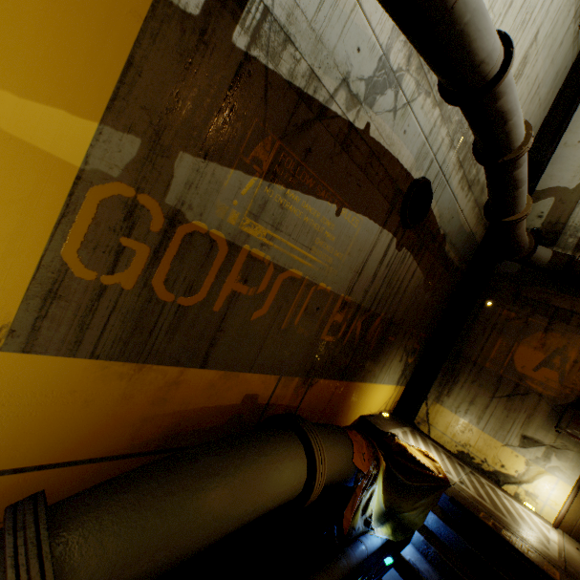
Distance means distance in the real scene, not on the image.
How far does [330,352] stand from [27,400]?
377 centimetres

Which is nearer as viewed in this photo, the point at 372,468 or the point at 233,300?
the point at 233,300

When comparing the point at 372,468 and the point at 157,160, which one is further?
the point at 372,468

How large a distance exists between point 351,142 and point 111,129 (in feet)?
8.40

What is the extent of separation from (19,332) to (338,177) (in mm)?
3375

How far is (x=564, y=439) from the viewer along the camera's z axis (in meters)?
6.14

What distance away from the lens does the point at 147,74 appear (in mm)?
2102

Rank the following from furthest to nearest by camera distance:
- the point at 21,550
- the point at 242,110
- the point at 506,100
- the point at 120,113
the point at 506,100, the point at 242,110, the point at 120,113, the point at 21,550

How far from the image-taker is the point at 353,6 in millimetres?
2968

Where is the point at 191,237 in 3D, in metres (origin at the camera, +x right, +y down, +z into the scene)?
(-0.89, -0.48, 2.74)

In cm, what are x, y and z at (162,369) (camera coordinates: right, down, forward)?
(-127, 79, 304)

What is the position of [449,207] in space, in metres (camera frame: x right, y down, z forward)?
(3.10, -1.60, 5.95)

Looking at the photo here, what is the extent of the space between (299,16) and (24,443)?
4261 millimetres

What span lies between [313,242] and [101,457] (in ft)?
10.4

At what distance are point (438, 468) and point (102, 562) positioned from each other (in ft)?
18.7

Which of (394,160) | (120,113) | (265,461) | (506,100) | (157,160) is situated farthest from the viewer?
(394,160)

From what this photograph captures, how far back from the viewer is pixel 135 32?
1979 mm

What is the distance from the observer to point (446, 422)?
7.45m

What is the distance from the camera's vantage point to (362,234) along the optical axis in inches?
174

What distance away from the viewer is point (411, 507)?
18.0 feet

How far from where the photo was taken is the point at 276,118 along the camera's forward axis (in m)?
2.86

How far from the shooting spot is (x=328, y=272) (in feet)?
13.8

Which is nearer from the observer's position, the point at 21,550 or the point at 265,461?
the point at 21,550
